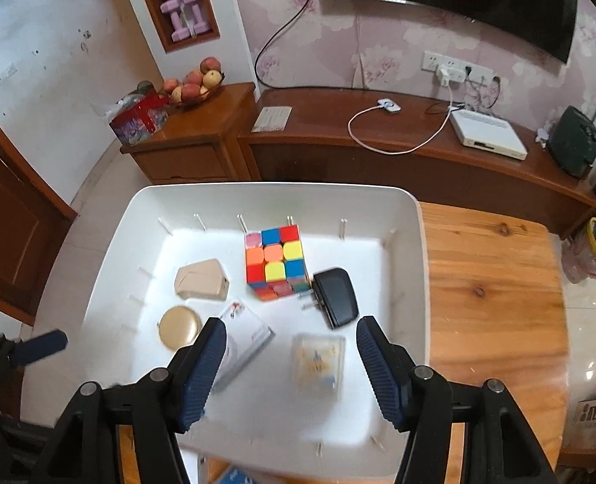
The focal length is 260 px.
The spot at (302, 107) and the spot at (412, 286) differ in depth, and the closer of them is the spot at (412, 286).
Looking through the camera, the spot at (294, 333) is about 25 cm away.
Of the spot at (172, 76) and the spot at (502, 343), the one with the larger depth is the spot at (172, 76).
The depth of the spot at (467, 391) is 6 cm.
The distance between the camera and the spot at (180, 339) comes out to 24 cm.
The 3D distance between the spot at (412, 286) and the spot at (502, 343) comes to 16 cm.
